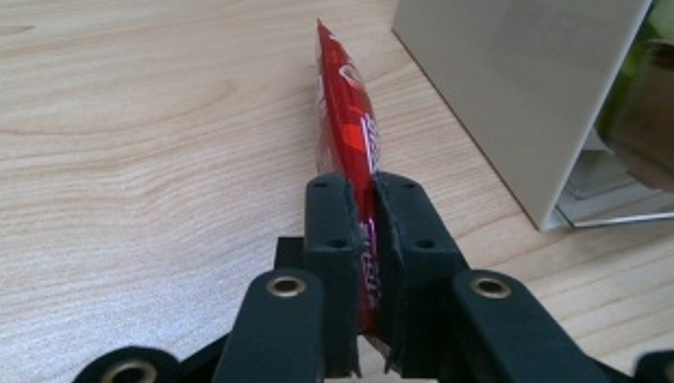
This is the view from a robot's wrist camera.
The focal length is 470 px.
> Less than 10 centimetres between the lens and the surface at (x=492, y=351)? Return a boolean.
true
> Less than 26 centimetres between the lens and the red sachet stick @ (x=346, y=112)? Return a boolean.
true
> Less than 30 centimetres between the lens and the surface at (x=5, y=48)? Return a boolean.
true
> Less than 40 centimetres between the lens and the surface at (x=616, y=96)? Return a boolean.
true
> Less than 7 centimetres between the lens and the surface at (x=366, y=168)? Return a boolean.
false
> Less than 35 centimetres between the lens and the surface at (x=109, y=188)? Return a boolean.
true
